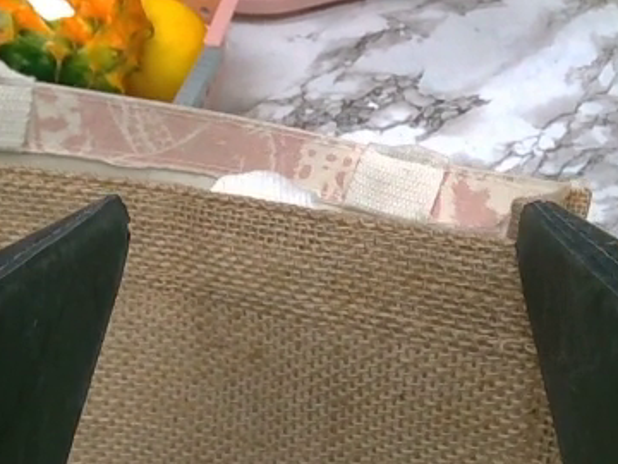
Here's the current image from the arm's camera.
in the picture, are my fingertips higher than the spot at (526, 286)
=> yes
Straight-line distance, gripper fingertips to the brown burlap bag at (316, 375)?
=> 51 millimeters
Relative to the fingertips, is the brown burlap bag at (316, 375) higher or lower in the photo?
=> lower
